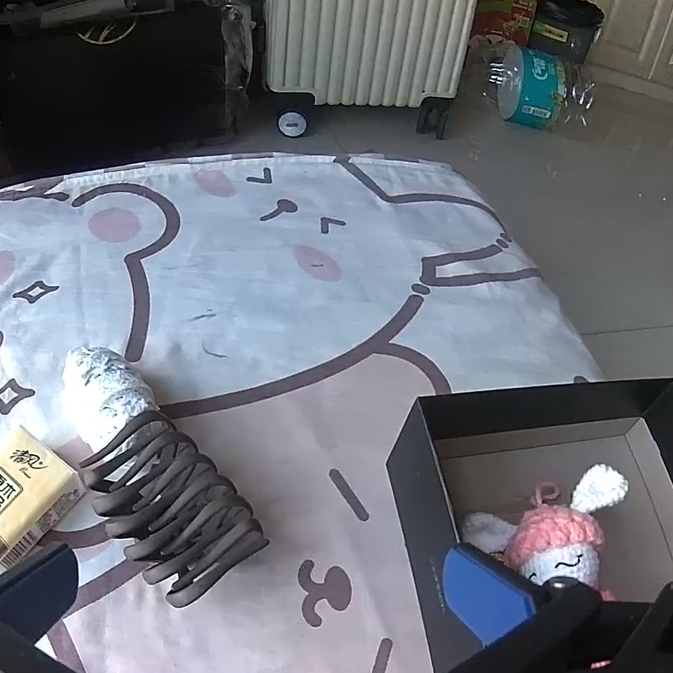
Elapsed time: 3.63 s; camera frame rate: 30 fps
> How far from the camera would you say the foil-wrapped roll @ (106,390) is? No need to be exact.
Around 30 cm.
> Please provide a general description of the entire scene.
A surface covered with a cartoon-printed cloth holds a dark coiled object with a crinkled whitish item at one end, a yellow pack, and an open black box containing a pink and white crocheted doll. Parts of a gripper with blue pads are visible at the lower edge. A ribbed, light-coloured suitcase on wheels and a clear plastic container with a teal label are on the floor in the background.
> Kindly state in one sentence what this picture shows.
The picture shows a gripper's view of a cartoon-patterned cloth on which rest several items, including an open black box with a crocheted doll inside.
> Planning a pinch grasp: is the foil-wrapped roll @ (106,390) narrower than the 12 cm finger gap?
Yes.
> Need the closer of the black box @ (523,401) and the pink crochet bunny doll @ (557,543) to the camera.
The pink crochet bunny doll.
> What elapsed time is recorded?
3.63 s
